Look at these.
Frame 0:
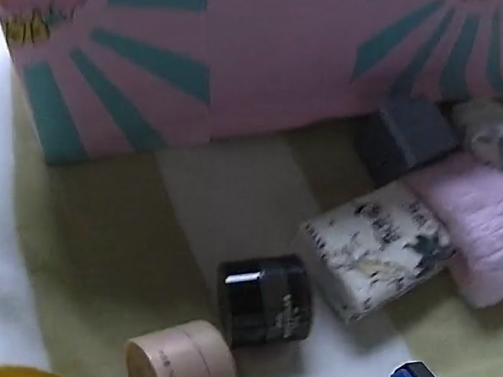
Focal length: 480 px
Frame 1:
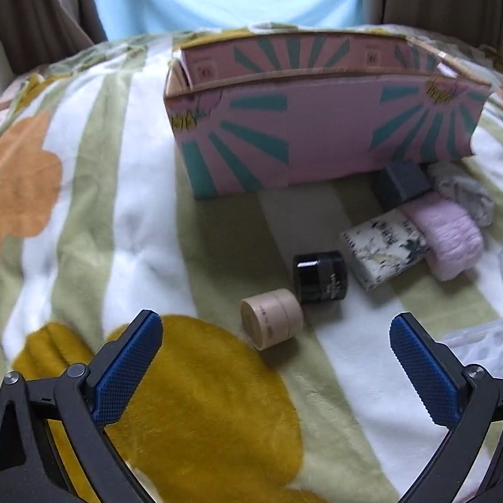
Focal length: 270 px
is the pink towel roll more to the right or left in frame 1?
right

